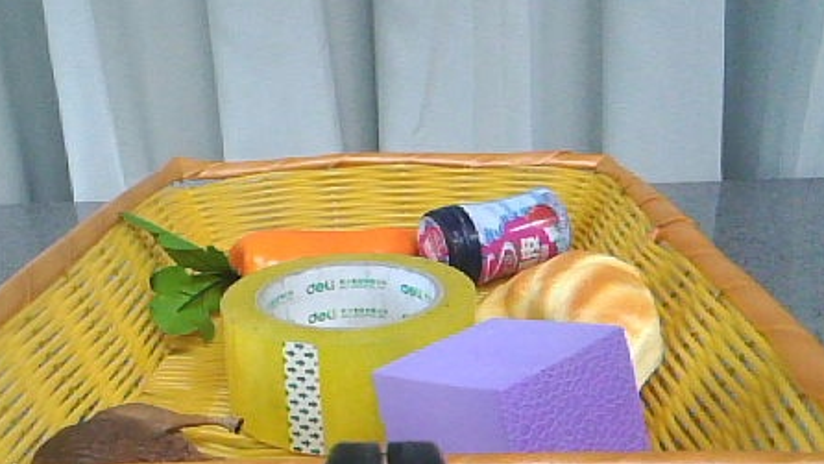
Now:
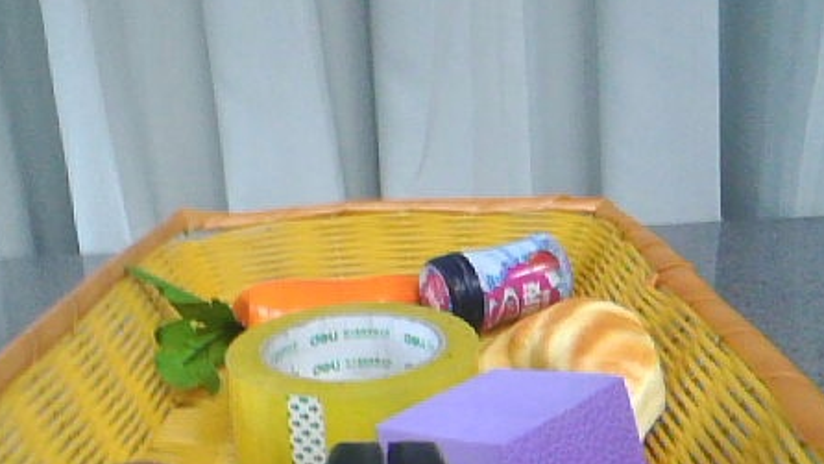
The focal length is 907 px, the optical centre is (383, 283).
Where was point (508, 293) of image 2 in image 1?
[506, 246]
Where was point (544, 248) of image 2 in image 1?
[543, 203]
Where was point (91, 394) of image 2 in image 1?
[84, 337]
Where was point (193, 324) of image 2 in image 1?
[187, 271]
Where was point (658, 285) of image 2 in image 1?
[658, 240]
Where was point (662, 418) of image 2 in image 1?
[658, 371]
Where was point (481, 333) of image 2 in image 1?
[478, 285]
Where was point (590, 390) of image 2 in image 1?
[589, 340]
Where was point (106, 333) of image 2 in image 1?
[100, 278]
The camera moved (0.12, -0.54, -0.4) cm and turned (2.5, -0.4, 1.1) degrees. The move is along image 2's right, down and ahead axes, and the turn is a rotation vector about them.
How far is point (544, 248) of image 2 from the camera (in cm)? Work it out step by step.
In image 1: (543, 203)
Lens distortion: small
Without the rotation = (543, 203) rotated by (-2.5, 0.4, -1.1) degrees = (548, 240)
Shift in y = 240 - 248 = -8 px, too small to triangulate
Depth by eye: about 52.8 cm
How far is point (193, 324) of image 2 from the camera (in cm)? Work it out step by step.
In image 1: (187, 271)
Lens distortion: small
Without the rotation = (187, 271) rotated by (-2.5, 0.4, -1.1) degrees = (194, 314)
Shift in y = 314 - 324 = -10 px
Pixels from centre = 314 - 283 = 31 px
Depth = (focal length * move down - pixels from centre * move ahead) / shift = (907 * (-0.54) - 31 * (-0.4)) / (-10) = (-489.78 - (-12.4)) / (-10) = -477.38 / (-10) = 47.7 cm
